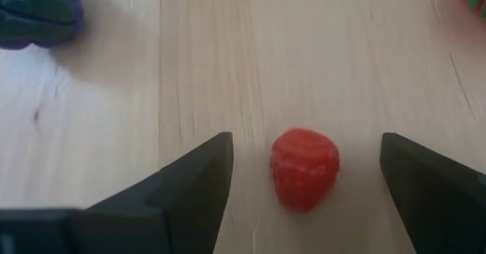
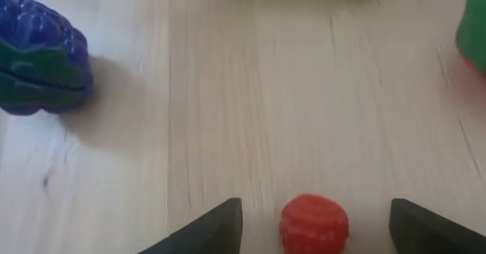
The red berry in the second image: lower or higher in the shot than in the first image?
lower
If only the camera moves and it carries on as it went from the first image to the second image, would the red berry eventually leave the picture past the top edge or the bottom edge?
the bottom edge
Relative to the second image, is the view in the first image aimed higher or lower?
lower
